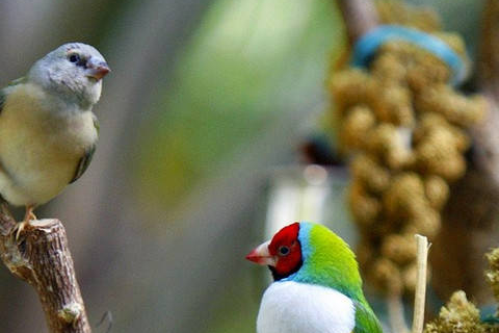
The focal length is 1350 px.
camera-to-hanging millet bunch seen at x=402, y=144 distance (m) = 0.627
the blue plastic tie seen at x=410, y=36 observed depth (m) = 0.659
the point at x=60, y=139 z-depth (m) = 0.433
